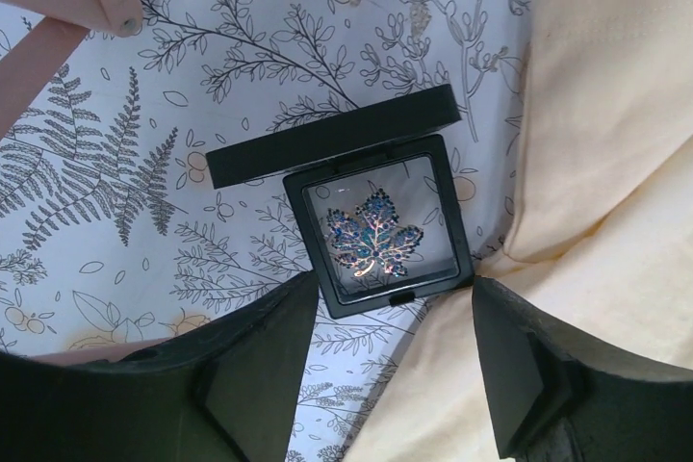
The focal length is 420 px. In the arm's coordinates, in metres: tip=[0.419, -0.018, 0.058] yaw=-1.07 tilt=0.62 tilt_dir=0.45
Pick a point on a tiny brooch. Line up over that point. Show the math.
Tiny brooch: at (372, 241)
Going straight down, the gripper lands at: (390, 255)
Gap right in the picture ≈ -0.009 m
Gap up in the picture ≈ 0.007 m
Picture right, in the arm's axes = (cos(yaw), sin(yaw)) = (cos(-1.07), sin(-1.07)) = (0.480, -0.877)
Picture up, in the arm's axes = (-sin(yaw), cos(yaw)) = (0.877, 0.480)
Move = gap right · picture right + gap up · picture up = -0.009 · (0.480, -0.877) + 0.007 · (0.877, 0.480) = (0.002, 0.011) m
Target = tip + move = (0.419, -0.018) + (0.002, 0.011) = (0.421, -0.007) m
Distance to move = √(0.002² + 0.011²) = 0.011 m
Lined up before moving (within 0.02 m)? 0.011 < 0.02, so yes
